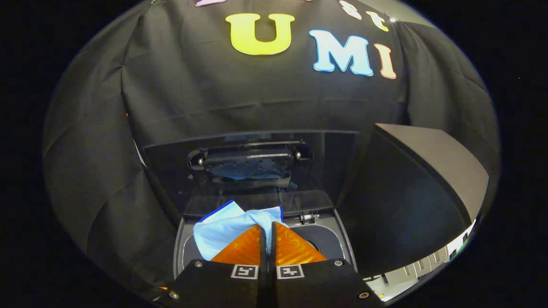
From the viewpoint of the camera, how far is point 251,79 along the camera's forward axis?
60.6 cm

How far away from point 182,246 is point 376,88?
114.3 cm

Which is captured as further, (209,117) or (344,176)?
(209,117)

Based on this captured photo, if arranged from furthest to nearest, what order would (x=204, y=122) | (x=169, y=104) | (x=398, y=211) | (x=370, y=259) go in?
(x=204, y=122)
(x=169, y=104)
(x=370, y=259)
(x=398, y=211)

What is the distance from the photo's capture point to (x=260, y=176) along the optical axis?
274 mm

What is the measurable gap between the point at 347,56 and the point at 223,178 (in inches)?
34.16

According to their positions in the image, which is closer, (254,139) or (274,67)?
(254,139)

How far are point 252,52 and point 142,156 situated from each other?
708 millimetres

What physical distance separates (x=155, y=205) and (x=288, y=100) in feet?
2.731

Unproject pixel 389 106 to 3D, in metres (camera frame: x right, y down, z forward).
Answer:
(0.741, -0.352, 0.764)

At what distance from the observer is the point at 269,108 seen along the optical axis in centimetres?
68.7

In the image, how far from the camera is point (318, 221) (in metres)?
0.323

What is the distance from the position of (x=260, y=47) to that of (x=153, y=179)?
82.6 centimetres

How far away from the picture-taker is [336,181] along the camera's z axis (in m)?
0.301

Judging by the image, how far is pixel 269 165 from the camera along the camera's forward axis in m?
0.260

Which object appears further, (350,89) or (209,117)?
(350,89)

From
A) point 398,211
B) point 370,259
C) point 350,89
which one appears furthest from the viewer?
point 350,89

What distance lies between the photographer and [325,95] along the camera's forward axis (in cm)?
70.2

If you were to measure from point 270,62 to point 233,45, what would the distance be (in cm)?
19.4

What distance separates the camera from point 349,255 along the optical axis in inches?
9.19

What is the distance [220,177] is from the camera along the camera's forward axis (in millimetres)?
267

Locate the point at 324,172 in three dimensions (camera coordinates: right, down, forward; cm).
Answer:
(9.5, 4.0, 28.6)

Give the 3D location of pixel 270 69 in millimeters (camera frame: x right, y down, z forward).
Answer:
(-14, -432, 606)
